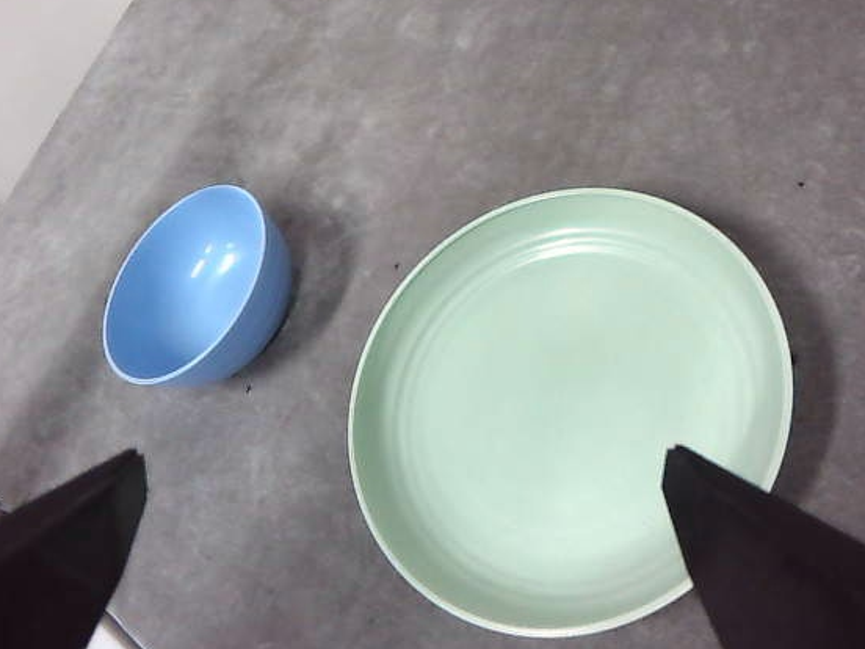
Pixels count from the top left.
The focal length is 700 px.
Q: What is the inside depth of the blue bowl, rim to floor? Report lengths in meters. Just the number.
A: 0.054
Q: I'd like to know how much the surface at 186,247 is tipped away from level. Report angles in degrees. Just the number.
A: 59
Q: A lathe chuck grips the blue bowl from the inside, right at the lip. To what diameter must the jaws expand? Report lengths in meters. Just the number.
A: 0.134
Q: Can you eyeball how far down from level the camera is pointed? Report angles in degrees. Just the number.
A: 51
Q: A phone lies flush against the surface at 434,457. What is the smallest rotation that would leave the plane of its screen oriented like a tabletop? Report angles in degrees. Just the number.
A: 10
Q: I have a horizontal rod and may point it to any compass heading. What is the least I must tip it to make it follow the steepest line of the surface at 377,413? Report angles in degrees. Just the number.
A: 63
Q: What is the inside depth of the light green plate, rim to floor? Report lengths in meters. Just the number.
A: 0.025
